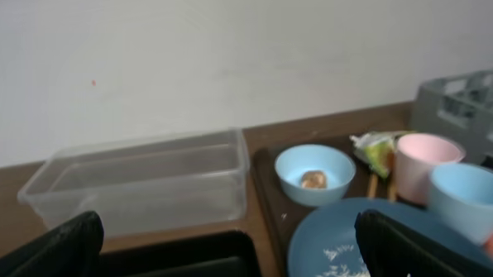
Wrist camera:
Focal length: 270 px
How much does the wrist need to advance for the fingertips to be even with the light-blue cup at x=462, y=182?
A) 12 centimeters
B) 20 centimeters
B
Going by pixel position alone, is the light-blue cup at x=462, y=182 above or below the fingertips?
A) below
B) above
B
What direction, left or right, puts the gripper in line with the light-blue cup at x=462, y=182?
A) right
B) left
A
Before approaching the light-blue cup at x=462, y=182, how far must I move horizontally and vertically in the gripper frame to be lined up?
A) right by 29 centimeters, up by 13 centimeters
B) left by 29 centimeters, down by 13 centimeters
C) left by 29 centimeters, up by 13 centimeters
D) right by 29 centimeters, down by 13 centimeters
D
